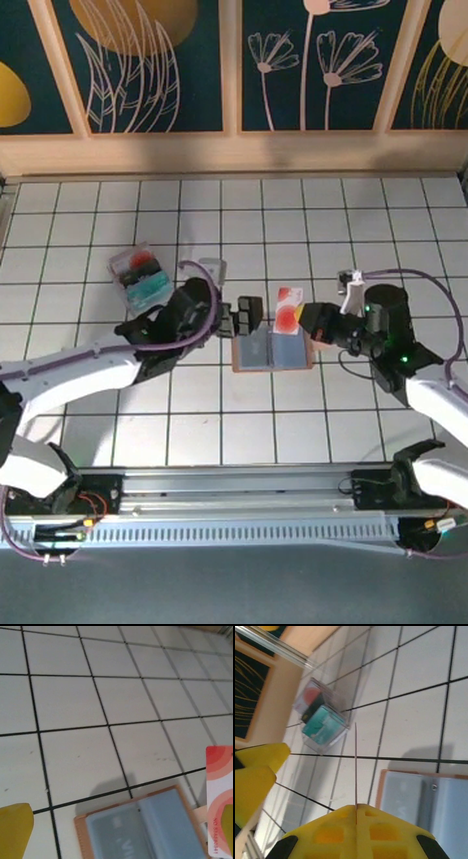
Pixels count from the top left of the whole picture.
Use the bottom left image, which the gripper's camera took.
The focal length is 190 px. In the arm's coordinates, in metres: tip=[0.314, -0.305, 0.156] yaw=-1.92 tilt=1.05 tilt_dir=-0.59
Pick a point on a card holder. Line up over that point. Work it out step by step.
Card holder: at (135, 830)
Spot straight below the gripper: (74, 838)
Gap right in the picture ~ 0.069 m
Gap up in the picture ~ 0.010 m
Picture right, in the arm's axes = (cos(yaw), sin(yaw)) = (cos(-1.92), sin(-1.92)) = (-0.342, -0.940)
Picture up, in the arm's axes = (-sin(yaw), cos(yaw)) = (0.940, -0.342)
Move = gap right * picture right + gap up * picture up = 0.069 * (-0.342, -0.940) + 0.010 * (0.940, -0.342) = (-0.014, -0.068) m
Target = tip + move = (0.314, -0.305) + (-0.014, -0.068) = (0.300, -0.373) m
Distance to move = sqrt((-0.014)**2 + (-0.068)**2) = 0.069 m
Lined up already (within 0.02 m)? 0.069 >= 0.02, so no
